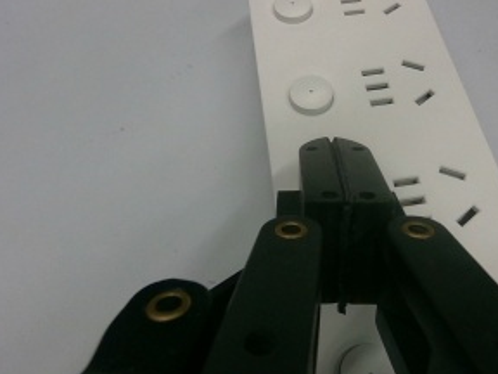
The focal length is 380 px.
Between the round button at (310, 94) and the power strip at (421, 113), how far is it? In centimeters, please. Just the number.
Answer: 3.7
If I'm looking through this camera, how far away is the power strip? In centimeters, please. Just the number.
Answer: 12.3
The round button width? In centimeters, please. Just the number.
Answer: 1.4
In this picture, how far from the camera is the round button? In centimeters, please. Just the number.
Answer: 12.6
